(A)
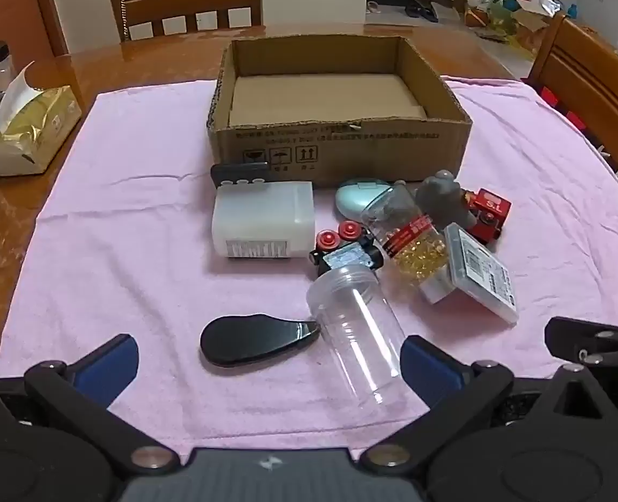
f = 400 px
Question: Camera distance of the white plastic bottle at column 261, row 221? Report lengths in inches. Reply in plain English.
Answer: 12.4 inches from the camera.

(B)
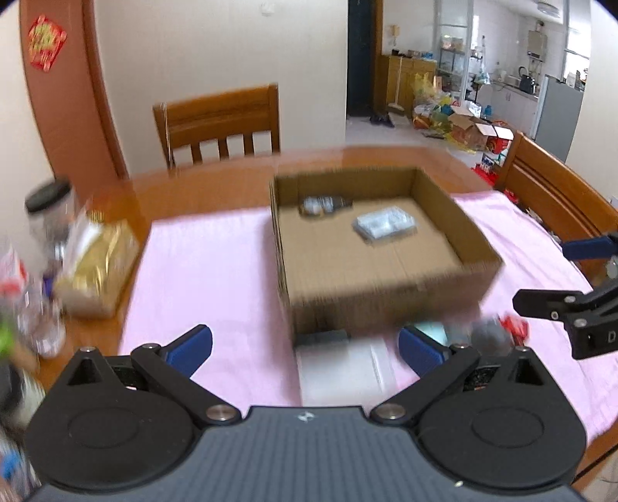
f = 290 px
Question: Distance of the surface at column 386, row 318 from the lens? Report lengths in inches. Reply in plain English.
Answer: It's roughly 11.2 inches from the lens.

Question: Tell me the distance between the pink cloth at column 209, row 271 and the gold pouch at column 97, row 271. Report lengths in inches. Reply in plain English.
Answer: Best guess: 6.2 inches.

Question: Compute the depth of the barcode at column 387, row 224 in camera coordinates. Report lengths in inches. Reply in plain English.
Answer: Maybe 15.7 inches.

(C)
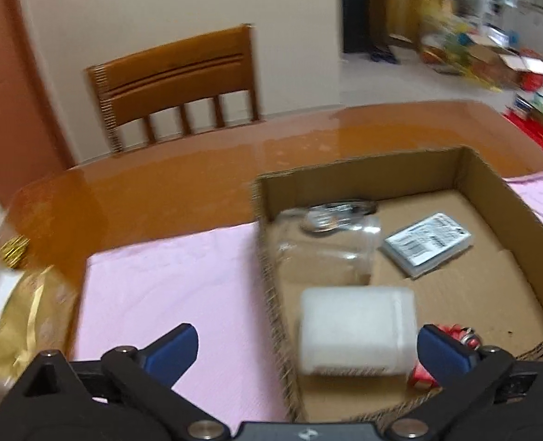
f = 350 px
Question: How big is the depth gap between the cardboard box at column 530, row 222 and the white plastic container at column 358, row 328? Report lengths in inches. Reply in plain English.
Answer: 1.4 inches, approximately.

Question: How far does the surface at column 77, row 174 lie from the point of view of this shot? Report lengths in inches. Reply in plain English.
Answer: It's 21.6 inches away.

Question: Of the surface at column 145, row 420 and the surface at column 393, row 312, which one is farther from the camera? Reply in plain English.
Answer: It's the surface at column 393, row 312.

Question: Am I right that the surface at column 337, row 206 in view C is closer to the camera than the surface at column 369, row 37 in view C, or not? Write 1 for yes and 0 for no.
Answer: 1

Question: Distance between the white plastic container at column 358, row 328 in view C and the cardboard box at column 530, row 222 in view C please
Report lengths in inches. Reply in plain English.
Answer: Roughly 7.9 inches in a straight line.

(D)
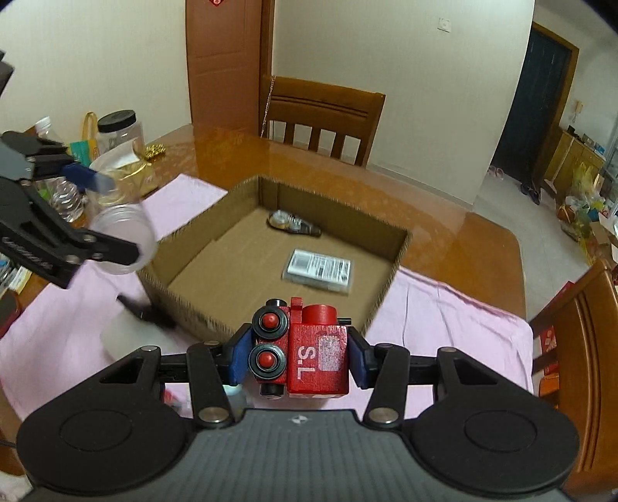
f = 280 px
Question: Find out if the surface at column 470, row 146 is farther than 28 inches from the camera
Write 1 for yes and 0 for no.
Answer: 1

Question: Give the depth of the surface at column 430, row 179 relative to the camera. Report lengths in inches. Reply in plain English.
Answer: Depth: 77.2 inches.

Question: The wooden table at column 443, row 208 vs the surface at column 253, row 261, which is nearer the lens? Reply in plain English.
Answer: I'd say the surface at column 253, row 261.

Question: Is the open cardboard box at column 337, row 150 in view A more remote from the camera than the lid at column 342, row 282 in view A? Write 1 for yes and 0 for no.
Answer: 1

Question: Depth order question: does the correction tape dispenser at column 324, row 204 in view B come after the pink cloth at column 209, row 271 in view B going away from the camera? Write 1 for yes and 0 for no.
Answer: 1

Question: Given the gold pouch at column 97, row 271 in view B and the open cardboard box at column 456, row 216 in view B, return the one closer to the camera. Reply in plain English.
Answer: It's the gold pouch.

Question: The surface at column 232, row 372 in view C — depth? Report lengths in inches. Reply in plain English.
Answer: That's 10.5 inches.

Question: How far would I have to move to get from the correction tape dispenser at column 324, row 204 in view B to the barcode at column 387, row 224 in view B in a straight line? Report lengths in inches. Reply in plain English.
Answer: Somewhere around 4.1 inches.

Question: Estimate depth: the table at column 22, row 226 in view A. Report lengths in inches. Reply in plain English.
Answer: The depth is 14.1 inches.

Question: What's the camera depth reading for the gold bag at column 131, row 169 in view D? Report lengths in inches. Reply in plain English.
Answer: About 18.2 inches from the camera.

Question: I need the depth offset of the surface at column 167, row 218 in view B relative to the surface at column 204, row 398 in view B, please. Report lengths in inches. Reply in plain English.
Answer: 15.9 inches more distance.

